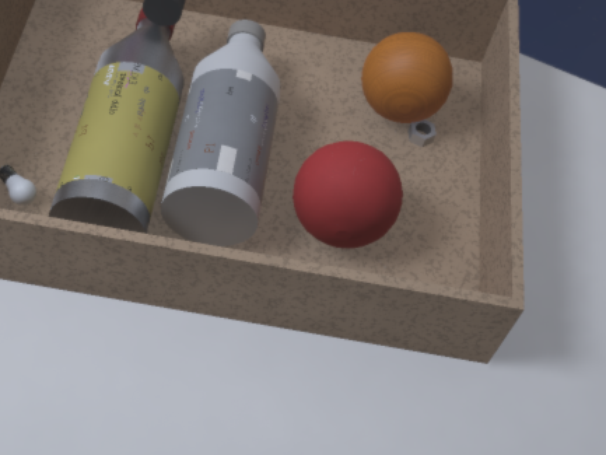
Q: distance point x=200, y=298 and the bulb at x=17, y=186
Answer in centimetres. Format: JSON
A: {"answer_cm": 15.7}
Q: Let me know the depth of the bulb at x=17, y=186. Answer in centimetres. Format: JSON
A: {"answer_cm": 66.2}
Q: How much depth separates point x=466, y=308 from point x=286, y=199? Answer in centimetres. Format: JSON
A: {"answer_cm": 10.8}
